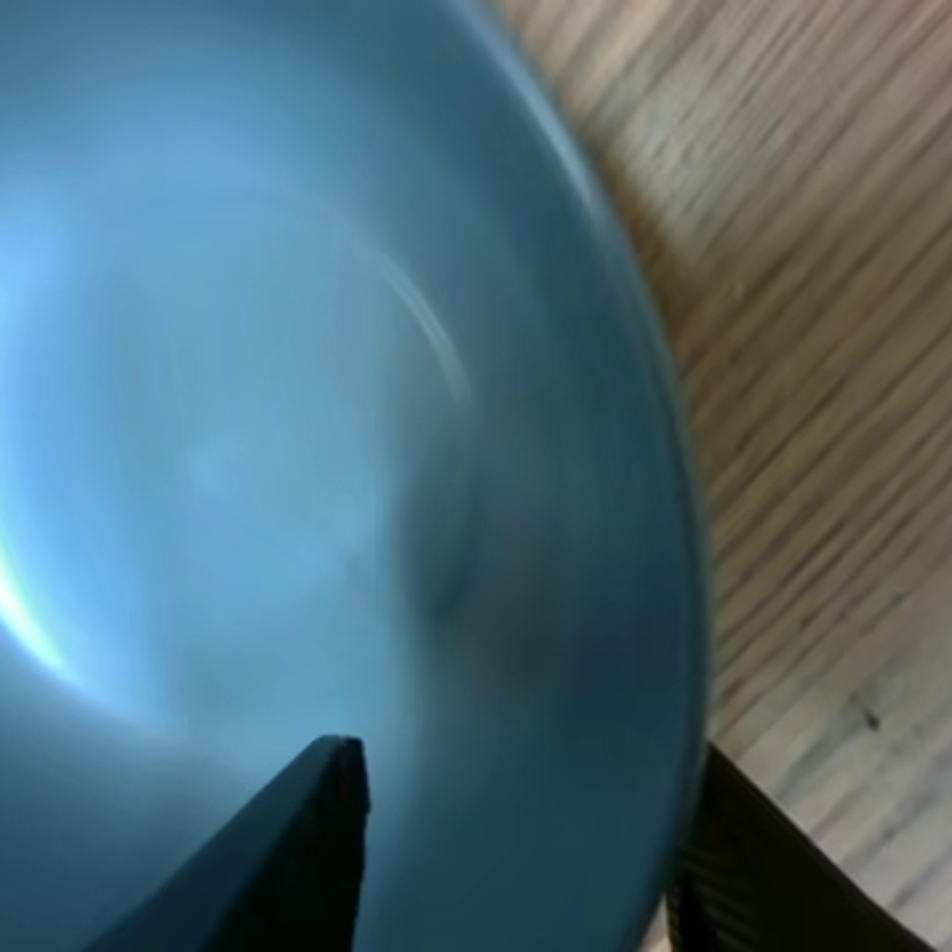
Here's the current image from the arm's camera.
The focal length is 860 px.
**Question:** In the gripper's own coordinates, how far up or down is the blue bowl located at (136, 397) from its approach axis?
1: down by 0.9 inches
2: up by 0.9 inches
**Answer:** 2

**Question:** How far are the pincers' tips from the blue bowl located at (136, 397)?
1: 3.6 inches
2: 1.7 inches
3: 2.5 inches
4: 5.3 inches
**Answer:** 1

